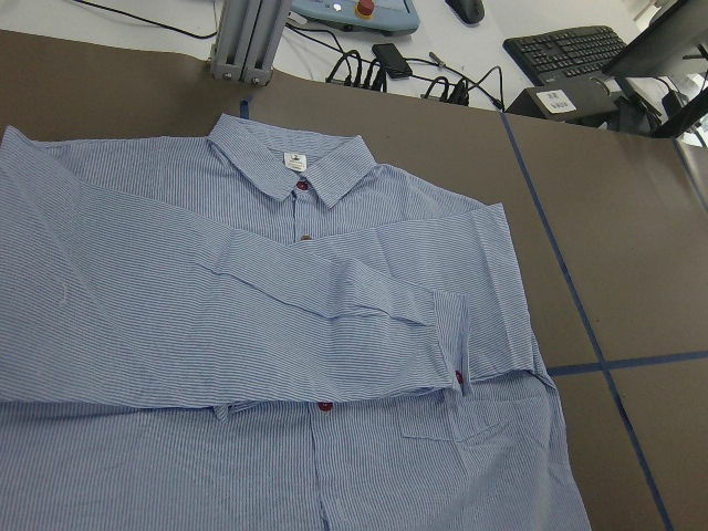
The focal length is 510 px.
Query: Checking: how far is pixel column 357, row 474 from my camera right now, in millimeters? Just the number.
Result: 434
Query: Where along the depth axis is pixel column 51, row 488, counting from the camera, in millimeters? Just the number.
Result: 348
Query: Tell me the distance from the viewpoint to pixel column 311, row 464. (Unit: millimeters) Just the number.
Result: 424
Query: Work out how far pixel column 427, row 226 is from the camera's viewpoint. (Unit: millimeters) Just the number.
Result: 608
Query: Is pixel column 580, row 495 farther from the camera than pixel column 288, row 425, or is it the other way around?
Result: pixel column 580, row 495
